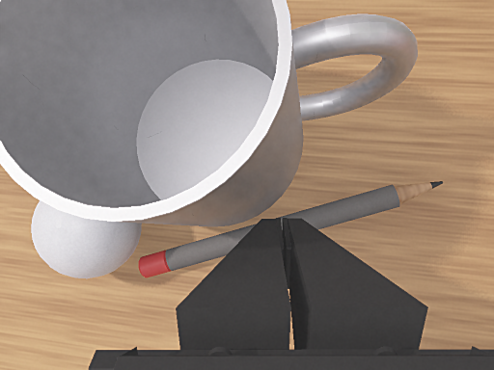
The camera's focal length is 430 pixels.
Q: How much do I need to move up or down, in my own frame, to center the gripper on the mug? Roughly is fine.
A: up by 0.03 m
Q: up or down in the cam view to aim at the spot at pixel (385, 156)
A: up
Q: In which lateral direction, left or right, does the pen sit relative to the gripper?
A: right
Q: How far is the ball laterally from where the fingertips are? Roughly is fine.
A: left by 0.07 m
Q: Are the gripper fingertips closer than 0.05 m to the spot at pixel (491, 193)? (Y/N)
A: N
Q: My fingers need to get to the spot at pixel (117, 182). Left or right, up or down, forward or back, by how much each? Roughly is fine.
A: left by 0.06 m, up by 0.02 m and forward by 0.01 m
